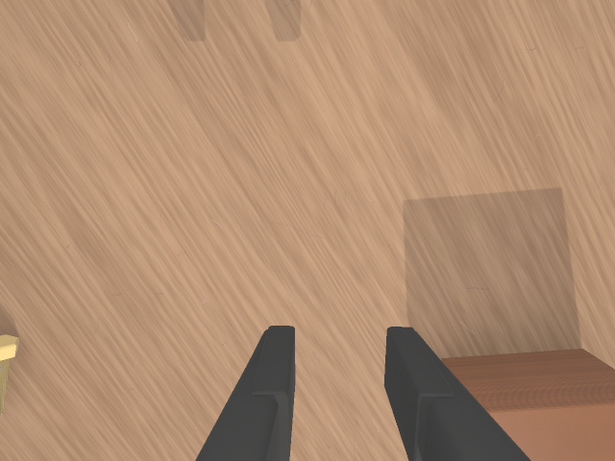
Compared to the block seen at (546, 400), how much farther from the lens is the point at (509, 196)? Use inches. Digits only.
1.0

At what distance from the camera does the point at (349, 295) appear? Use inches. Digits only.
7.0

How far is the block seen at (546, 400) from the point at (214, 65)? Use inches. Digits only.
8.2

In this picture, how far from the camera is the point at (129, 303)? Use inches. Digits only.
7.1

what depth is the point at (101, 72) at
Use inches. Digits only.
6.4

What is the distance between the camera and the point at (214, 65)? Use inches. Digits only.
6.3

